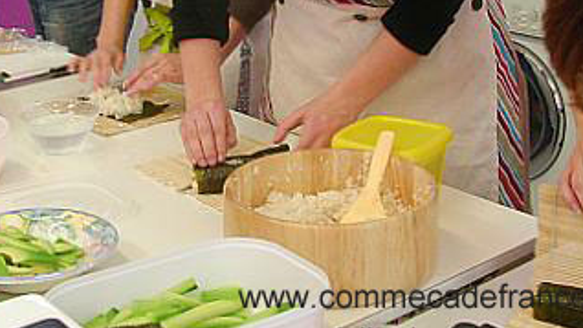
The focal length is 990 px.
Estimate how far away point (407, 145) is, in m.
1.352
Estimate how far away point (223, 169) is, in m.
1.415
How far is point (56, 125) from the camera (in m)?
1.614
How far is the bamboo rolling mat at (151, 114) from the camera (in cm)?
178.0
